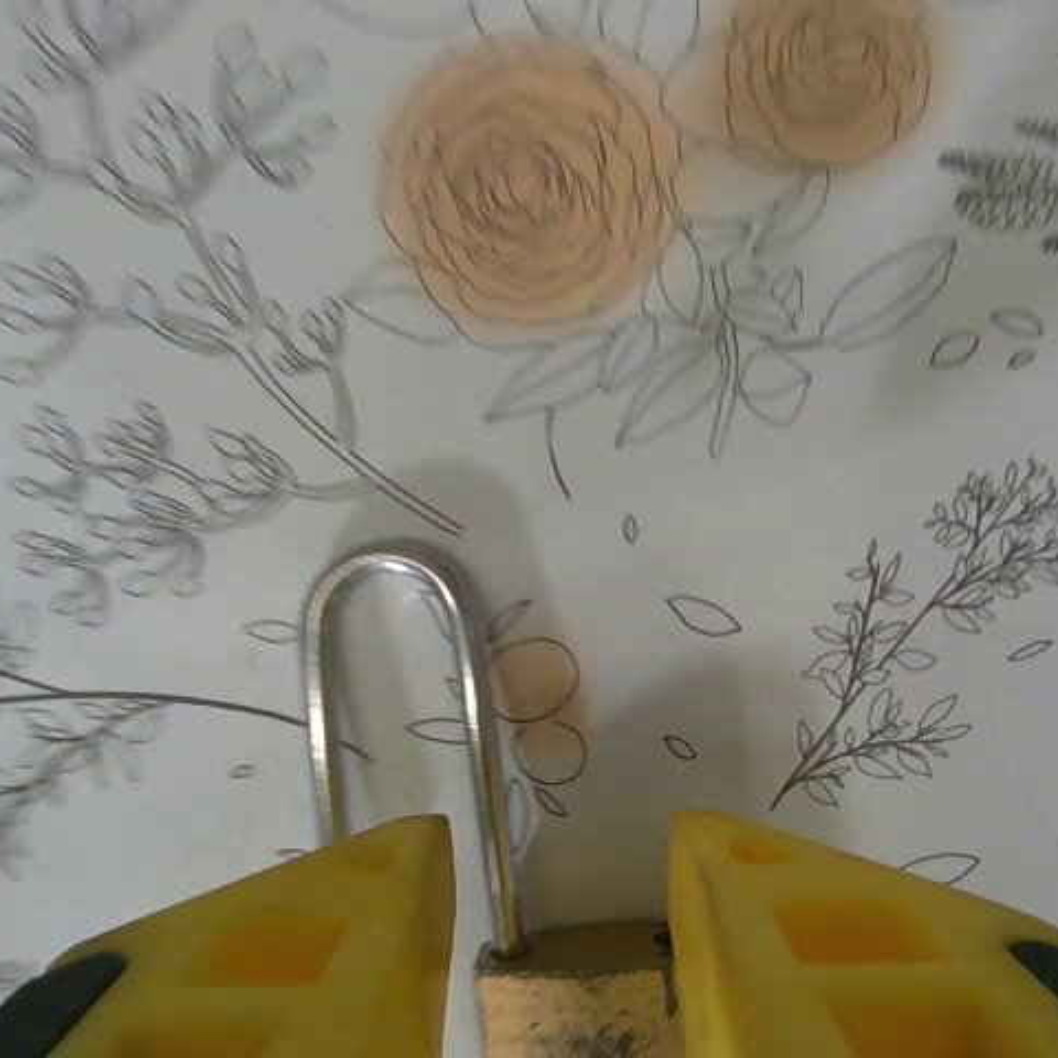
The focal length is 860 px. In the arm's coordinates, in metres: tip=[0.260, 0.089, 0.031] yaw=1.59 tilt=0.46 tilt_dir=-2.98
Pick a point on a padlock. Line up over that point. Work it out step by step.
Padlock: pixel (567, 990)
Going straight down, the gripper lands at: (570, 798)
Offset right in the image ≈ 0.000 m
Offset up in the image ≈ -0.024 m
Image right, in the arm's axes = (cos(yaw), sin(yaw)) = (cos(1.59), sin(1.59)) = (-0.019, 1.000)
Image up, in the arm's axes = (-sin(yaw), cos(yaw)) = (-1.000, -0.019)
Move = offset right · image right + offset up · image up = 0.000 · (-0.019, 1.000) + (-0.024) · (-1.000, -0.019) = (0.024, 0.000) m
Target = tip + move = (0.260, 0.089) + (0.024, 0.000) = (0.284, 0.089) m
Length of the move = √(0.024² + 0.000²) = 0.024 m
Lined up already (within 0.02 m)? 0.024 ≥ 0.02, so no
